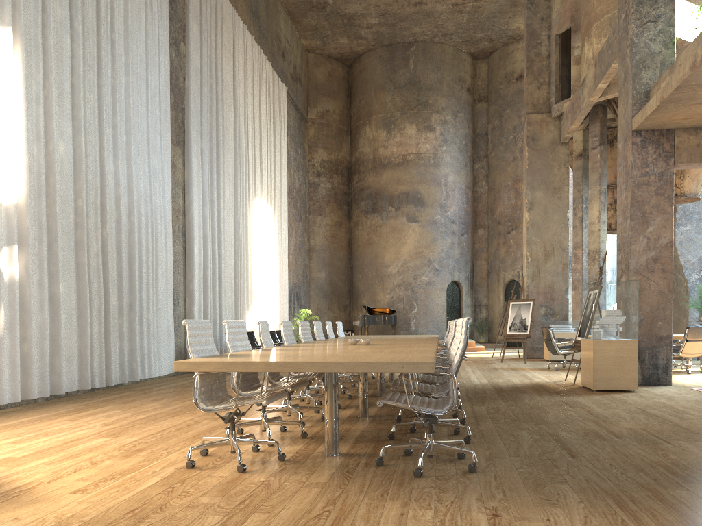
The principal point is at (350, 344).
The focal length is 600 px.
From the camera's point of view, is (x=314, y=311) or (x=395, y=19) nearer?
(x=395, y=19)

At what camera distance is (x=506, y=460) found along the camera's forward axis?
14.1 feet

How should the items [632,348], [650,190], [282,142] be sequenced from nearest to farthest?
[632,348], [650,190], [282,142]

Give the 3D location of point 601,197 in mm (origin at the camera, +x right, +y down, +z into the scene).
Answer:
(6205, -3639, 14919)

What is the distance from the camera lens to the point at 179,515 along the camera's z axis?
3.12 metres

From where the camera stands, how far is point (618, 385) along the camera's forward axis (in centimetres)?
835

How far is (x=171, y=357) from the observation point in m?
11.2

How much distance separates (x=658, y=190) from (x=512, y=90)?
51.3 ft

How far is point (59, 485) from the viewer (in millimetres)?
3725

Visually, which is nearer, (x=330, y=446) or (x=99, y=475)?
(x=99, y=475)

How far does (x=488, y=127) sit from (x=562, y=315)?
11.4 m

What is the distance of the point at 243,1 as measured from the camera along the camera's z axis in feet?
52.0

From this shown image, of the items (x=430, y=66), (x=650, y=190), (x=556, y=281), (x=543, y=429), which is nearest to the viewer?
(x=543, y=429)

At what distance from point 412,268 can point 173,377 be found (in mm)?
13456

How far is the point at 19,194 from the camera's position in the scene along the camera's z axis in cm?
723

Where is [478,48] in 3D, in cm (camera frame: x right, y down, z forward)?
(494, -1143, 2329)

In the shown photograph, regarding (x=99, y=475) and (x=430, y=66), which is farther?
(x=430, y=66)

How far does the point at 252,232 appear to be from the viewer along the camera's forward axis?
16.0 meters

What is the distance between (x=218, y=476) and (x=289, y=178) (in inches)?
710

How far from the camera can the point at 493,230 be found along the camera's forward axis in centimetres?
2390

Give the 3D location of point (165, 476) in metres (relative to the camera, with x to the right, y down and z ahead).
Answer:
(-1.21, 0.86, 3.92)

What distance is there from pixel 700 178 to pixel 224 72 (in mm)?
10871

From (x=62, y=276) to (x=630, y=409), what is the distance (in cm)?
720
